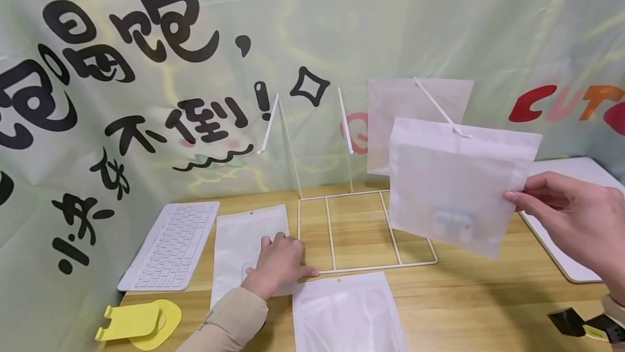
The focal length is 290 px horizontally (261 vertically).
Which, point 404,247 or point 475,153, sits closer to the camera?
point 475,153

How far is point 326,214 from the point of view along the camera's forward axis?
645mm

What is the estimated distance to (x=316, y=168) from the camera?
25.85 inches

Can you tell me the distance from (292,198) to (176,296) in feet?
1.051

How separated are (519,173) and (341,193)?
393 mm

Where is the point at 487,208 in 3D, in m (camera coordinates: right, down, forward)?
(0.230, 0.048, 0.380)

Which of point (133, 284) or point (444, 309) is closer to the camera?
point (444, 309)

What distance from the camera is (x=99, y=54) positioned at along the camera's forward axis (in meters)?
0.467

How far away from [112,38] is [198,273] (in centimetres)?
46.3

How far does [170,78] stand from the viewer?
48.8 cm

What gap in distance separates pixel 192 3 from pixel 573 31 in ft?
1.841

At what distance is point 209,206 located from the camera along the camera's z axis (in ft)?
2.327

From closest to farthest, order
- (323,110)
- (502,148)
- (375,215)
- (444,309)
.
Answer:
(502,148)
(444,309)
(323,110)
(375,215)

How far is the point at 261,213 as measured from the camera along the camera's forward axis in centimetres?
66.2

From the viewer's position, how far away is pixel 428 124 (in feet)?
1.227

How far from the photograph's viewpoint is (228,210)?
69.0 centimetres

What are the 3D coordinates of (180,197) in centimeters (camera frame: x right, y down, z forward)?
(-33.6, 6.2, 74.1)

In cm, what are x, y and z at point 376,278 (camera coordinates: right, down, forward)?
(11.2, 20.0, 50.5)

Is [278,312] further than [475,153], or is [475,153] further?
[278,312]

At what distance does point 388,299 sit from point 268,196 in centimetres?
38.0

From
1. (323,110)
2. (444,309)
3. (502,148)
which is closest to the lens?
(502,148)

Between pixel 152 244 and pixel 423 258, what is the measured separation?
1.875 ft

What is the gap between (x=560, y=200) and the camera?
33.8cm
